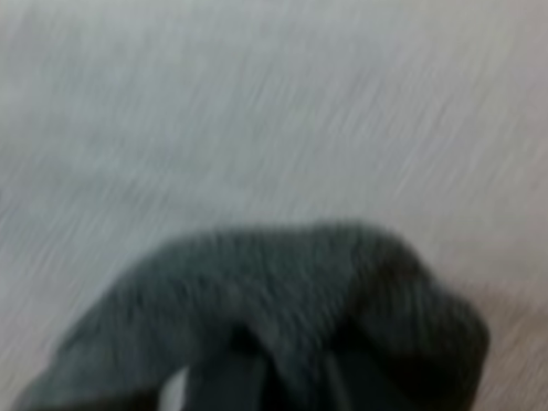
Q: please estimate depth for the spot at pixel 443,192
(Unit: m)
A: 0.423 m
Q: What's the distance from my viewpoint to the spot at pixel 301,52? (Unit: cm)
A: 48.1 cm
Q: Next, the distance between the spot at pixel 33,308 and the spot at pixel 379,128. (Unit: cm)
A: 26.5 cm
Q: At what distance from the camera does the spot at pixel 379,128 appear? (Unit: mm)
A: 447 mm
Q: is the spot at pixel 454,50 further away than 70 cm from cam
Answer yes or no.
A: no
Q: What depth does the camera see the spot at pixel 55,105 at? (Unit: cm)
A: 51.9 cm
